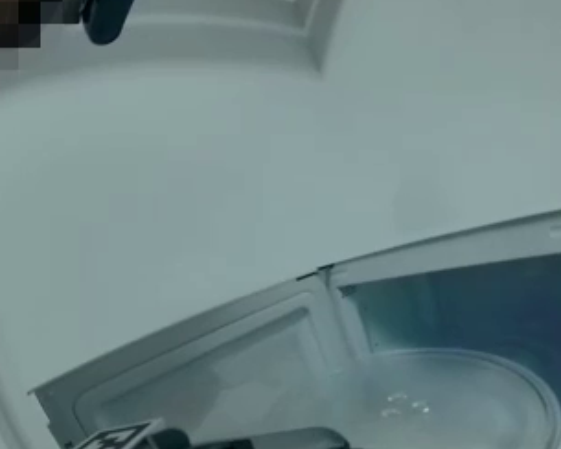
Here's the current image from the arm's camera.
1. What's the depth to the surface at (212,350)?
From the viewpoint of this photo, the surface at (212,350) is 275 millimeters away.
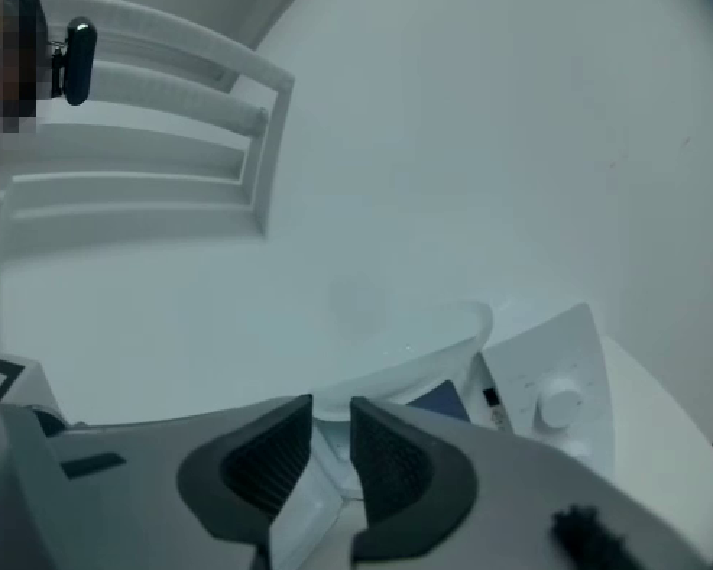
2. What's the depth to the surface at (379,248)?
From the viewpoint of this photo, the surface at (379,248) is 616 millimeters away.
